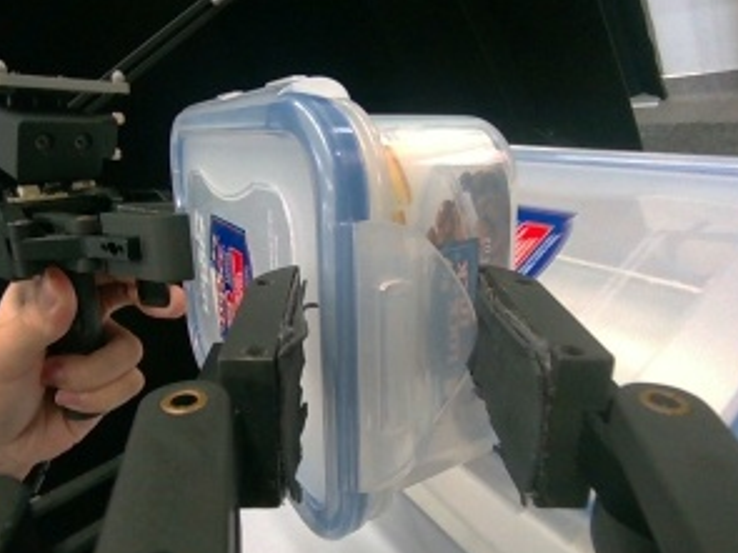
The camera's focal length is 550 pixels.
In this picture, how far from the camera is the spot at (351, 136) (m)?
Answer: Around 0.098 m.
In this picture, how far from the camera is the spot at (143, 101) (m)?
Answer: Around 1.012 m.
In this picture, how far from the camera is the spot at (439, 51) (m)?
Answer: Around 1.228 m.
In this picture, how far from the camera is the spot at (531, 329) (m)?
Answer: Around 0.083 m.
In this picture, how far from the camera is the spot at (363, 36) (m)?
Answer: Around 1.211 m.
